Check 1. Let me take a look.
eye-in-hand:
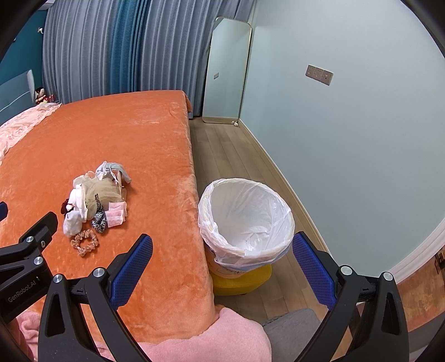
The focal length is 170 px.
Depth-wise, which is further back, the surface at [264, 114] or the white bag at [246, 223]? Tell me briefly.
The more distant is the surface at [264, 114].
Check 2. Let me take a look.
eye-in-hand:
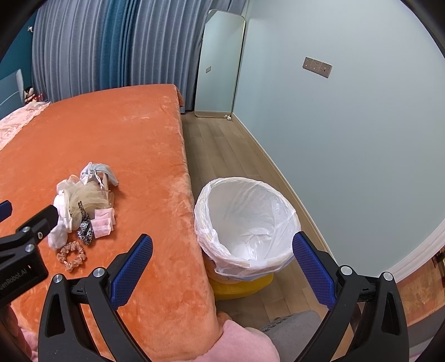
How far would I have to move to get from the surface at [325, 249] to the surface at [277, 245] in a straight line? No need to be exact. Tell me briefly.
It's about 0.7m.
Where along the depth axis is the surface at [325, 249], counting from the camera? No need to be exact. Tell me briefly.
Estimated at 0.9m.
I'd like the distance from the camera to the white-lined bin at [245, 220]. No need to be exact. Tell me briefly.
Maybe 0.6m.
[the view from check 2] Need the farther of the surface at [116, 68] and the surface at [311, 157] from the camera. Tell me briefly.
It would be the surface at [116, 68].
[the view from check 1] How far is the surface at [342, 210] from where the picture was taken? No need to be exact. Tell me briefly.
Maybe 0.8m.
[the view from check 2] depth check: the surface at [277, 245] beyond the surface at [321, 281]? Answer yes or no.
yes
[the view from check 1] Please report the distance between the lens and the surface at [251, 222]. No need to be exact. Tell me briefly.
About 0.6m.
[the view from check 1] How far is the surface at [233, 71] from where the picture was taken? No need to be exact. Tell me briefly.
It's roughly 1.8m from the lens.
